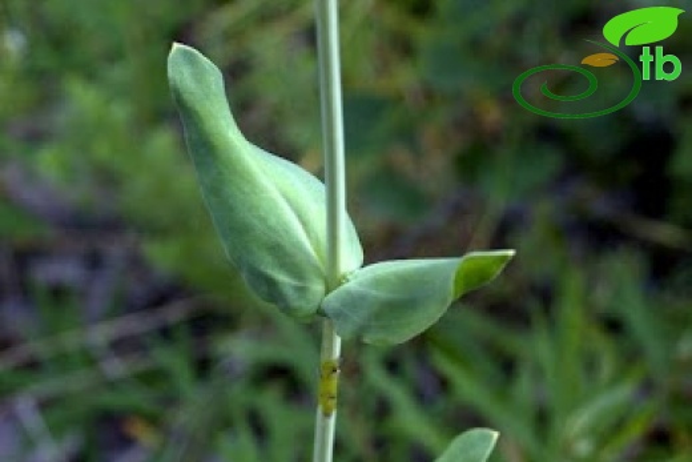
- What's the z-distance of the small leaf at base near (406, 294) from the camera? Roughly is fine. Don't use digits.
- Thirty centimetres.
